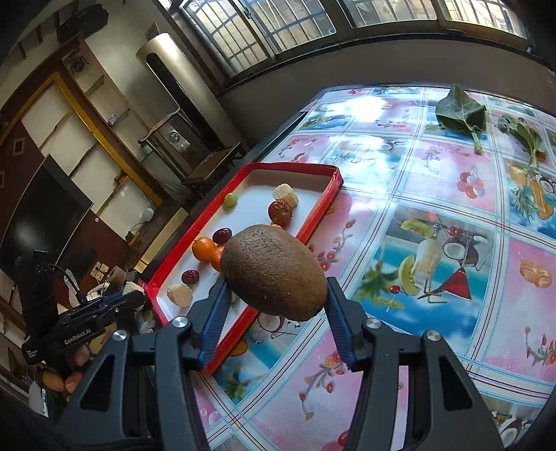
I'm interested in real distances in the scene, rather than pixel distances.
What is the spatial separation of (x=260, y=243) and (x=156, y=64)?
1969mm

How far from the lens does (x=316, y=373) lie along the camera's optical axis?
0.147m

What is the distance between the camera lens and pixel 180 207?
1.659m

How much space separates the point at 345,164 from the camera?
301 millimetres

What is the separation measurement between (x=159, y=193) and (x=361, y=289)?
2.050 m

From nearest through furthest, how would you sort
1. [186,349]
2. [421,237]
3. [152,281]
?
[186,349]
[421,237]
[152,281]

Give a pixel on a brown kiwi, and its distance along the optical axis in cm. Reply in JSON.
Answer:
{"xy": [274, 271], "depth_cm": 10.0}

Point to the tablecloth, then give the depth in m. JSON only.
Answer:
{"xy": [434, 215], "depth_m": 0.179}

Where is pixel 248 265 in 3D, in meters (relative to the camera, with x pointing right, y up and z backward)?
(-0.013, -0.018, -0.102)

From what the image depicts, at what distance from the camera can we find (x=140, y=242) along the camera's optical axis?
64.08 inches

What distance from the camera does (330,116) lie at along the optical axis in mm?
432

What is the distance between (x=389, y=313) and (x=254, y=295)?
12.3 centimetres

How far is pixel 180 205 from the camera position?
1.676 metres

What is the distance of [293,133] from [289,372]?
46.5 cm

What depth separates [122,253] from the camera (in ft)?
5.535

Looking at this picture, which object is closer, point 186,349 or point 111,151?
point 186,349

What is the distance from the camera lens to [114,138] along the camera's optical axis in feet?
4.454

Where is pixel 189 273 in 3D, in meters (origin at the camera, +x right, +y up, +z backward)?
(-0.120, -0.062, -0.278)

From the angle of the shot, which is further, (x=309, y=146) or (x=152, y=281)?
(x=309, y=146)
